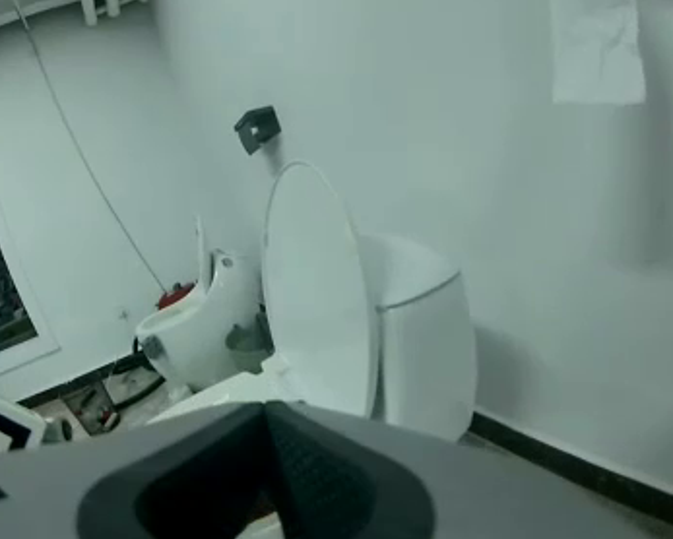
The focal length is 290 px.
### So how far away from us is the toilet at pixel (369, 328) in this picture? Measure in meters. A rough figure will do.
Approx. 0.37 m

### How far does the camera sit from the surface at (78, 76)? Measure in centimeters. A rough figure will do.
Approx. 128 cm

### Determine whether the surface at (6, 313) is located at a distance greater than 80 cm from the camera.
Yes

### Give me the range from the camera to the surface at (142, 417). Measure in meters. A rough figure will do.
Approx. 1.16 m

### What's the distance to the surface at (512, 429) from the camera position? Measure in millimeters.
Approx. 691 mm

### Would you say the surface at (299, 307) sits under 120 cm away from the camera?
Yes

